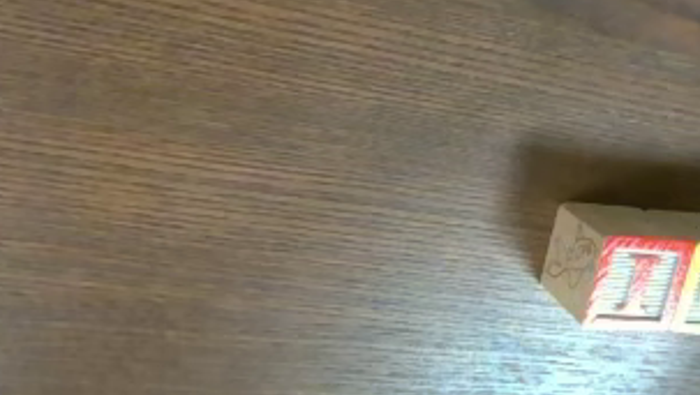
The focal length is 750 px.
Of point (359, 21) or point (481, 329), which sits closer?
point (359, 21)

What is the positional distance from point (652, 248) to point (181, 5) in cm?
14.7

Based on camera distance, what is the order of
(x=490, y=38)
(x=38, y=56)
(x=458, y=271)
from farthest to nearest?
(x=458, y=271), (x=490, y=38), (x=38, y=56)

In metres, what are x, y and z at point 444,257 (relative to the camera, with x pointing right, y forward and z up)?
(0.030, 0.235, -0.019)

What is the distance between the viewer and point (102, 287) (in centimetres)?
21.8

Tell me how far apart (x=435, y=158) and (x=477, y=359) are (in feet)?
0.24

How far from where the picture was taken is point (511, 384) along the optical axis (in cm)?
25.5

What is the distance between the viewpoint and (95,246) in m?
0.21

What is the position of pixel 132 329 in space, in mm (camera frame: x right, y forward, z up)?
(-64, 223, -39)

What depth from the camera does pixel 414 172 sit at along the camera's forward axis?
22.5 cm

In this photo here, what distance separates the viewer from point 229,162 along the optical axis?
21.3 centimetres

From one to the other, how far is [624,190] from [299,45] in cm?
11.5

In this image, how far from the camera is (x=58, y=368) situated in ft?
0.73

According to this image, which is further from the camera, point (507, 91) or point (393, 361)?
point (393, 361)

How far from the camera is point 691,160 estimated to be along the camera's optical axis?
241mm

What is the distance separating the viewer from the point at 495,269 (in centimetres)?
24.0

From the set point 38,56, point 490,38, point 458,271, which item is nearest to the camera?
point 38,56

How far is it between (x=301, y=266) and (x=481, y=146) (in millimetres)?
65

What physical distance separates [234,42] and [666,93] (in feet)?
0.44

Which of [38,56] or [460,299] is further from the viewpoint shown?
[460,299]

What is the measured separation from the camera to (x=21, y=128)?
20.0 cm

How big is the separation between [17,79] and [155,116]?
0.117ft

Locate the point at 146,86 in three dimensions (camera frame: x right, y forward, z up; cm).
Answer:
(-5.4, 20.3, 3.0)
